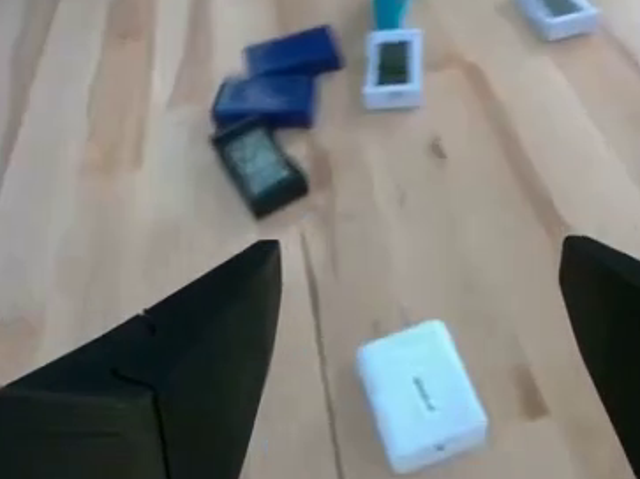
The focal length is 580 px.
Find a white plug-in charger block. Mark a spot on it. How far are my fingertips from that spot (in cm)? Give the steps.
Where the fingertips would meet: at (434, 273), depth ≈ 10.9 cm
White plug-in charger block: at (429, 412), depth ≈ 20.9 cm
Ahead = object depth - fingertip depth = 20.9 - 10.9 = 10.0 cm
Right of the fingertips ≈ 0.8 cm
Down from the fingertips ≈ 6.8 cm
Distance = √(ahead² + right² + down²) = √(10.0² + 0.8² + 6.8²) = 12.1 cm
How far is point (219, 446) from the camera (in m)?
0.08
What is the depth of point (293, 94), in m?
0.35
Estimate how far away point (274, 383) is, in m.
0.25
